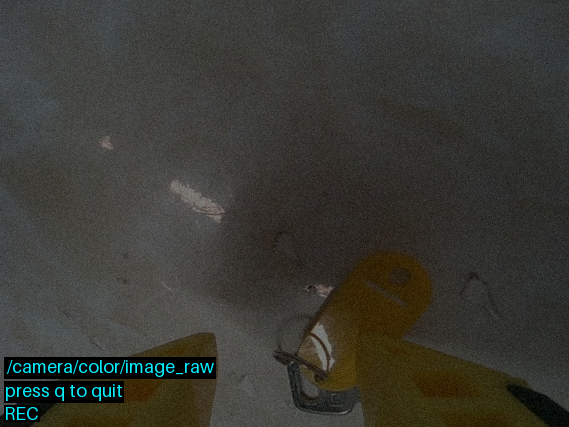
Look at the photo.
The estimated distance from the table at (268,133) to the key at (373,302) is 5.3 centimeters.
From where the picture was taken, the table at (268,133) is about 8.7 centimeters away.
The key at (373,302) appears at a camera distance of 9.6 centimeters.
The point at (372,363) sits 7.7 centimeters from the camera.
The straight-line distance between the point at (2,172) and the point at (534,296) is 15.6 centimeters.
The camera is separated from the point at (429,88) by 7.7 centimeters.
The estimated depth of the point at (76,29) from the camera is 8.7 centimeters.
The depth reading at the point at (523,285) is 8.9 centimeters.
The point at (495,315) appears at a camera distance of 9.3 centimeters.
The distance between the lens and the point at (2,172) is 10.6 centimeters.
